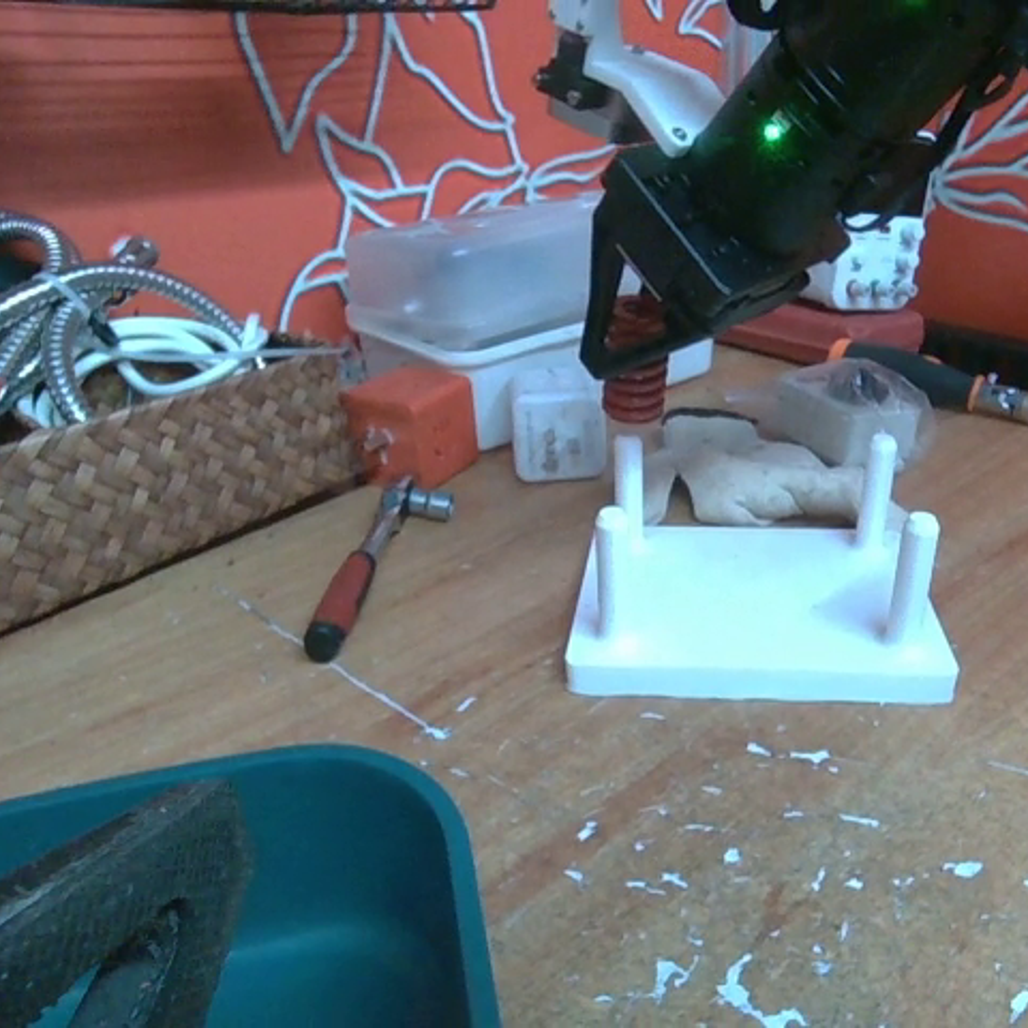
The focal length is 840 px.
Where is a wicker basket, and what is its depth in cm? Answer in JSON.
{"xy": [50, 515], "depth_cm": 38.1}
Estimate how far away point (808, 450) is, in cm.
55.5
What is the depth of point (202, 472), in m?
0.430
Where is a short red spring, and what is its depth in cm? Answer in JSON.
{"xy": [635, 395], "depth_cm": 37.8}
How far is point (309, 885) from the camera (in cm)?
23.8
